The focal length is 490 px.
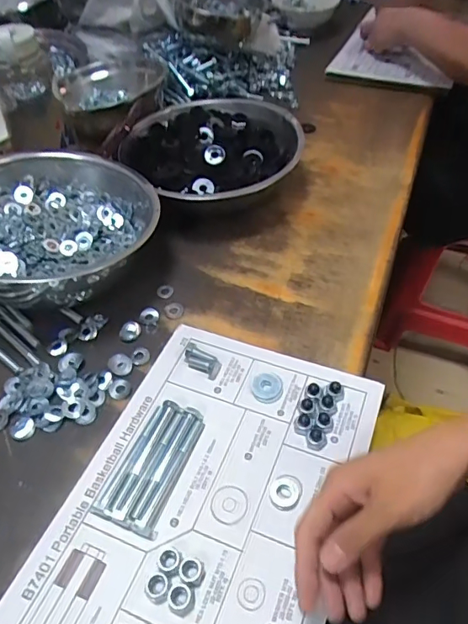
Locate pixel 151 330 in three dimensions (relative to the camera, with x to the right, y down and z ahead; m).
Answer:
(-0.092, 0.020, 0.540)

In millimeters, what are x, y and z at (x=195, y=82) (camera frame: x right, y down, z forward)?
(-67, -402, 851)

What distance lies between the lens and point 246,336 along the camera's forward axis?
526 mm

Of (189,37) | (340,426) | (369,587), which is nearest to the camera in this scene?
(369,587)

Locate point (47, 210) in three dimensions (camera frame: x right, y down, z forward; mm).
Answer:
(-233, -127, 606)

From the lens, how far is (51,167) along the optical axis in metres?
0.625

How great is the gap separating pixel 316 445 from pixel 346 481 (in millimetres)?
102

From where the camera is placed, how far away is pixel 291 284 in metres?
0.581

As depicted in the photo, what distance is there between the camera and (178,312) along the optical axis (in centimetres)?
55.2

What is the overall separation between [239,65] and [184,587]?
2.789 feet

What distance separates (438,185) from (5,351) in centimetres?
81.2

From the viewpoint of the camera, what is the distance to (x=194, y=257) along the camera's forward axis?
61.3 cm

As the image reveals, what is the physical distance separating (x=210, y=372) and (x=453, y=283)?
1.308 meters

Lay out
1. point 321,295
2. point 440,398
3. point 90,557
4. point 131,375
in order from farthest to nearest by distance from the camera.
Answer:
point 440,398
point 321,295
point 131,375
point 90,557

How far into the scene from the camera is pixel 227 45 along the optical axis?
34.29 inches

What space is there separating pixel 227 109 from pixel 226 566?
2.040 ft

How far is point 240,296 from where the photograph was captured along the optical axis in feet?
1.855

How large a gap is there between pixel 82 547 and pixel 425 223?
0.954m

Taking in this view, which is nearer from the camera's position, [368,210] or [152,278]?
[152,278]

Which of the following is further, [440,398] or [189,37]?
[440,398]

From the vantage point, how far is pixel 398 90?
0.913 metres

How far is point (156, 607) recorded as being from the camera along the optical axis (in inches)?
14.07
